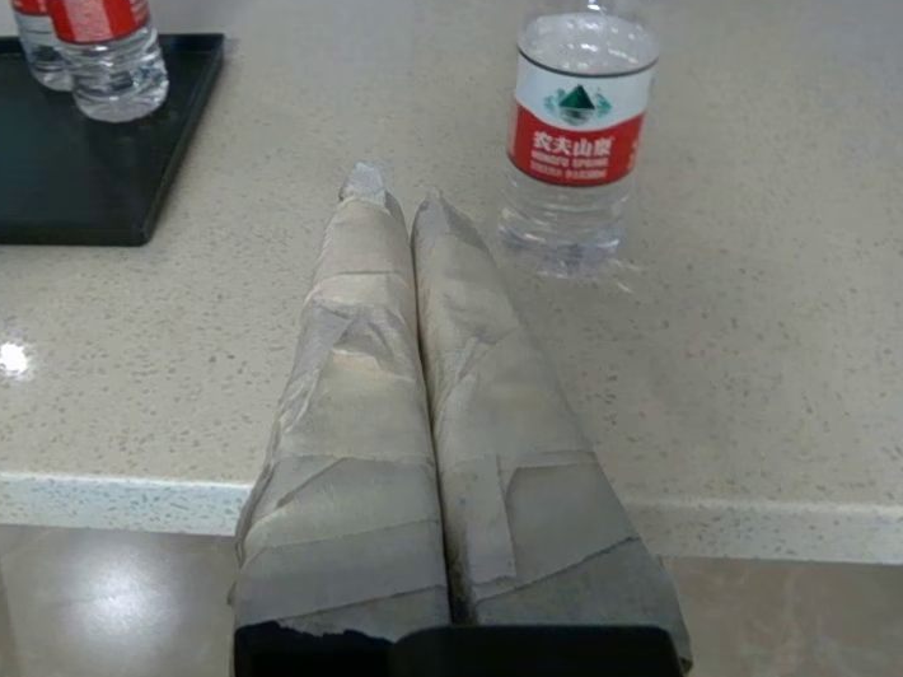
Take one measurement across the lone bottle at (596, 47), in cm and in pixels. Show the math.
Actual size ≈ 5.8 cm
Edges: (519, 35), (657, 58)
Size in the image = √((657 − 519)² + (58 − 35)²) = 140 px
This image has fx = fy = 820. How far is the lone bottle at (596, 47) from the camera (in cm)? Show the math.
Depth = focal length × actual size / size in the image = 820 × 5.8 / 140 = 34.0 cm
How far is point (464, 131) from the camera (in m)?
0.53
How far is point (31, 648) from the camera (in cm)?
119.9
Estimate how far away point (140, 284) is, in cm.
43.3
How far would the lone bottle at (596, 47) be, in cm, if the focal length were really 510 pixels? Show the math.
Depth = focal length × actual size / size in the image = 510 × 5.8 / 140 = 21.1 cm
